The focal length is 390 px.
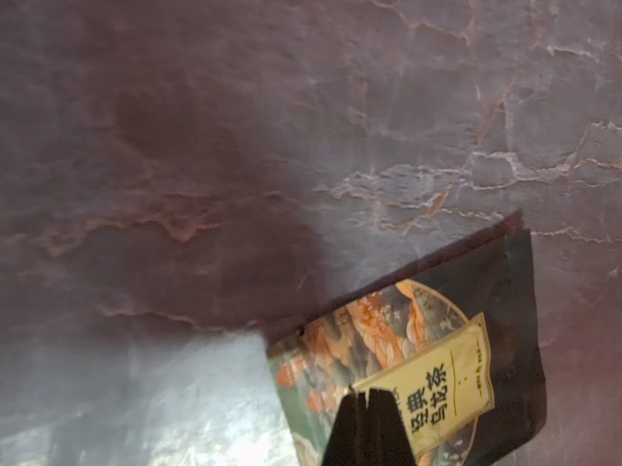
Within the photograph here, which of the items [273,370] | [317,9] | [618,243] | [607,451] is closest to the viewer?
[317,9]

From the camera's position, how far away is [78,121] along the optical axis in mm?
87

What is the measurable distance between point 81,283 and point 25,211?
18mm

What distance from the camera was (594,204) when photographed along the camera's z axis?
0.447 feet

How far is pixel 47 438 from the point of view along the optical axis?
0.10m

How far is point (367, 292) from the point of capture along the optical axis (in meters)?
0.12

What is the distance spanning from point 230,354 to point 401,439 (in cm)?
5.0

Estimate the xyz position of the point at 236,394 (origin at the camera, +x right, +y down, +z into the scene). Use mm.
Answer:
(-18, 39, 114)

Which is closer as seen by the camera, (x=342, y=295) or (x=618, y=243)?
(x=342, y=295)

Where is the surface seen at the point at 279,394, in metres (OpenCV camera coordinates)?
(-0.008, 0.041, 0.117)

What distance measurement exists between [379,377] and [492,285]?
0.05 m

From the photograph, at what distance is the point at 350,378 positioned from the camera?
4.62 inches

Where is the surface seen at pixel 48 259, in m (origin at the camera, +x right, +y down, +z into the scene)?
(-0.054, 0.005, 0.093)

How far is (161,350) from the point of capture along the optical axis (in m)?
0.10

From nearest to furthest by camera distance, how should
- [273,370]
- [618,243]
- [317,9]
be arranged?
[317,9], [273,370], [618,243]

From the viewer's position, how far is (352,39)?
96 mm

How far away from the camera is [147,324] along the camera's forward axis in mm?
102

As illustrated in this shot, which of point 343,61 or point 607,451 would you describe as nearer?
point 343,61

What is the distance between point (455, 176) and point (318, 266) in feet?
0.16

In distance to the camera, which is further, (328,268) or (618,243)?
(618,243)

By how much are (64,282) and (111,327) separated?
14 millimetres

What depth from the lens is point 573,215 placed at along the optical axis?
0.441 feet

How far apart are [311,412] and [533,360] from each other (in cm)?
8.7
